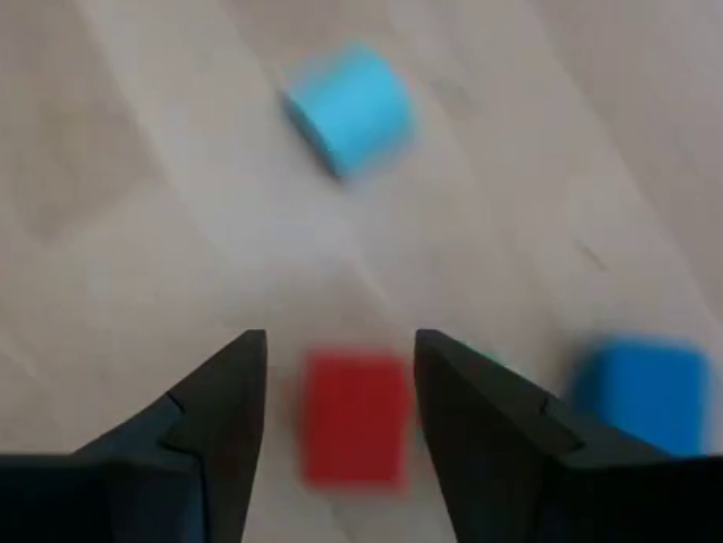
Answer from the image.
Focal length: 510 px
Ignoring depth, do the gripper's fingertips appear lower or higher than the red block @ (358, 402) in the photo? higher
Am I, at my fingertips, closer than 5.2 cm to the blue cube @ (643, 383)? no
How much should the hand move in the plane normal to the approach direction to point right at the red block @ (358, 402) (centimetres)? 0.8 right, 3.1 down
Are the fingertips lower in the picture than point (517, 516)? no
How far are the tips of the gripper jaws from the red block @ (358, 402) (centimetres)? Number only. 4.1
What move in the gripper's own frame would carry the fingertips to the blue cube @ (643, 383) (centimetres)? 9.0 right, 2.8 down, 2.7 forward
